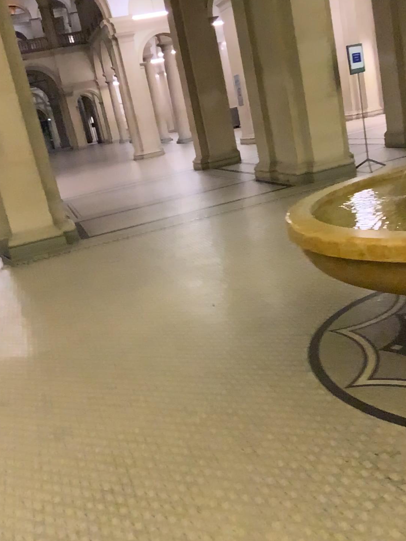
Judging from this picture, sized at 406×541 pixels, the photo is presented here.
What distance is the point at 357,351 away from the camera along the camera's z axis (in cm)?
312

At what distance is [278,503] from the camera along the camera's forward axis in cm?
214

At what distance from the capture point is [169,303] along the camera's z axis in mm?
4541

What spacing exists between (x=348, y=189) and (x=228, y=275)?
163cm

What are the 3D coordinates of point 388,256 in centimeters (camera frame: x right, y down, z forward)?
(71, -5, 224)

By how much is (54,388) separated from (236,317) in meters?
1.25

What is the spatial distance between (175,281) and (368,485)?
309 centimetres

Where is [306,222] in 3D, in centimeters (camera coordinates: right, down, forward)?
(48, -22, 276)

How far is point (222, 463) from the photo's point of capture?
244cm

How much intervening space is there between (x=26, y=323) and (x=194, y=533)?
311 cm

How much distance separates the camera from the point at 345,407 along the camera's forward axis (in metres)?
2.65

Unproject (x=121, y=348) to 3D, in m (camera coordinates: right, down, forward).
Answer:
(-0.53, 0.51, 3.90)

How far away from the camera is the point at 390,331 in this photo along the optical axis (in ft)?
10.8

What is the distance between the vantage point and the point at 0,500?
99.3 inches

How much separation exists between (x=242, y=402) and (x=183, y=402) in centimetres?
32

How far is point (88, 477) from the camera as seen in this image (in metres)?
2.55

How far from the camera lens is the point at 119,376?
3.49 m
